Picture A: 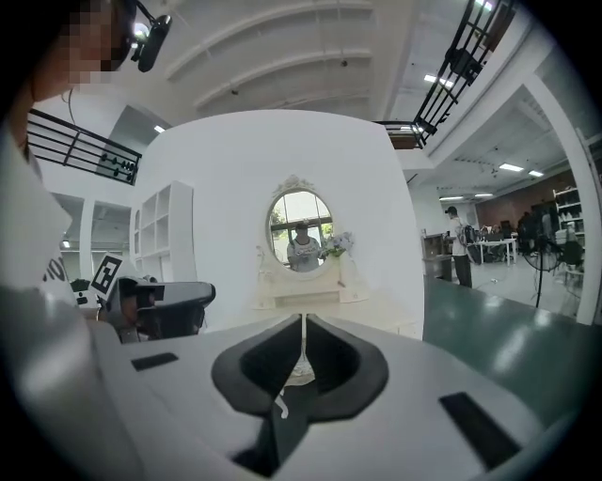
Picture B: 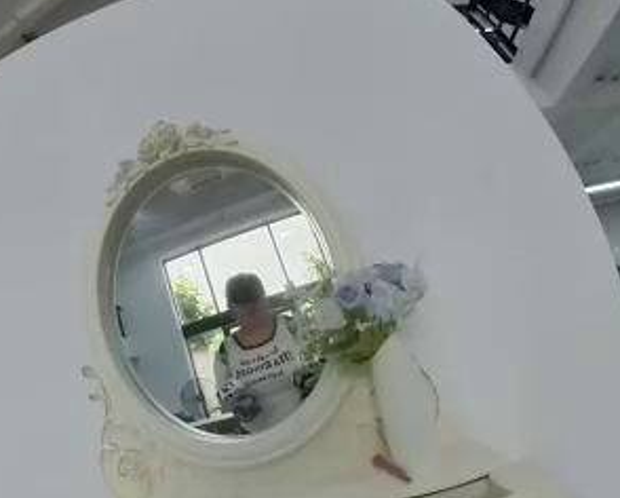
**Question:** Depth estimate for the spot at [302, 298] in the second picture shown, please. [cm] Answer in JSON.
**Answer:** {"estimate_cm": 59.1}

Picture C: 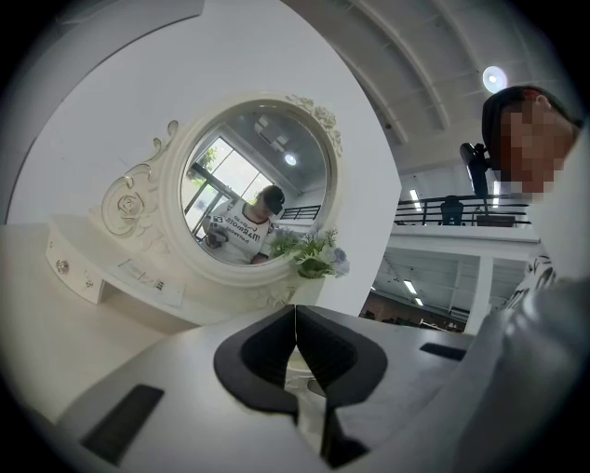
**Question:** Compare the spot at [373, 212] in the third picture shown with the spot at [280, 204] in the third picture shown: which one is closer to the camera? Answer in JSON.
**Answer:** {"estimate": "spot at [280, 204] in the third picture shown"}

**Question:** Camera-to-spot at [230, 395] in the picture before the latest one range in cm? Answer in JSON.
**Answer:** {"estimate_cm": 52.8}

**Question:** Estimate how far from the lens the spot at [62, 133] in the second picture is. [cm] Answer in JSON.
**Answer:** {"estimate_cm": 76.8}

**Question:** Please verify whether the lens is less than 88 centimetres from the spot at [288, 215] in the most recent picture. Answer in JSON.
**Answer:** {"estimate": true}

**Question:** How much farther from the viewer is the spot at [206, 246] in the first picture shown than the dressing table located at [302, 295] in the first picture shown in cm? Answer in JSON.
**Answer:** {"estimate_cm": 26.0}

